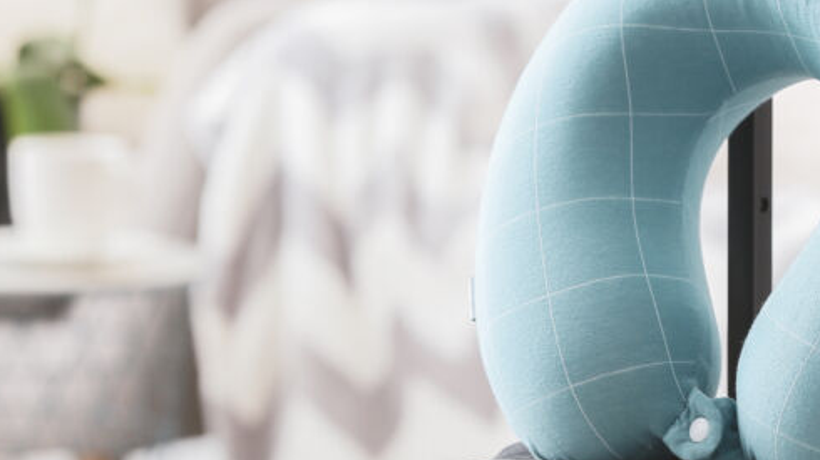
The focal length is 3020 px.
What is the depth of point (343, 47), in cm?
274.4
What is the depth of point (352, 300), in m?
2.704
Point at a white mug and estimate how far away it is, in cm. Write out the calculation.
Position in the image: (69, 189)
Endpoints: (7, 173), (129, 204)
Apparent span = sqrt((129 - 7)^2 + (204 - 173)^2) = 126 px
Actual span: about 10.5 cm
Depth = focal length * actual span / apparent span = 3020 * 10.5 / 126 = 251.7 cm
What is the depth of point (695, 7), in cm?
159.3
